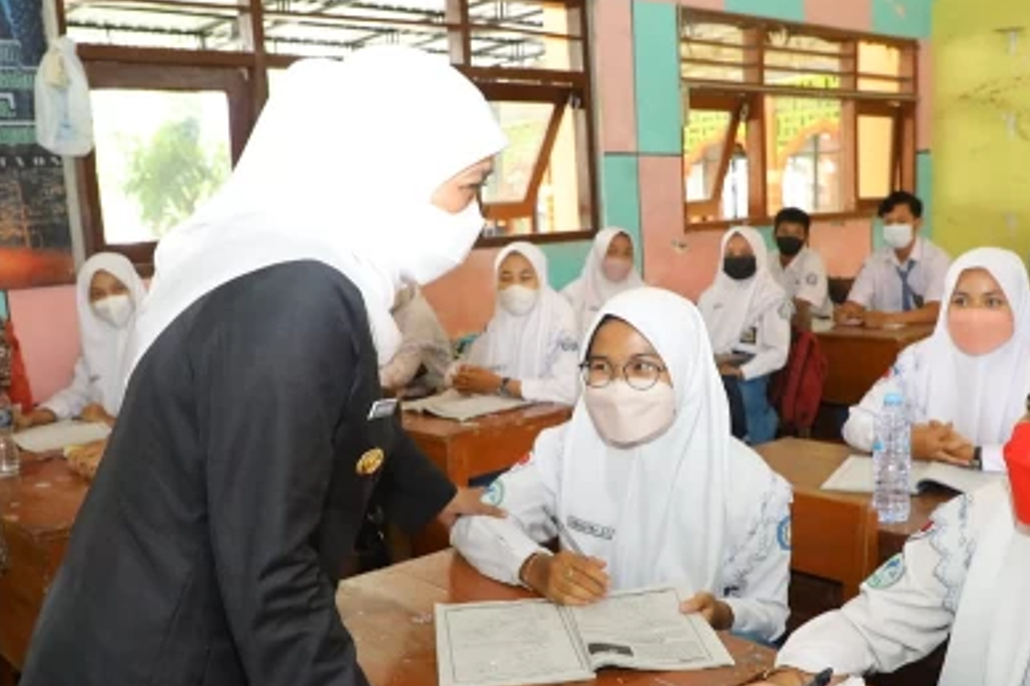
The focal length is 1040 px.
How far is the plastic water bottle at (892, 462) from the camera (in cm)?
244.8
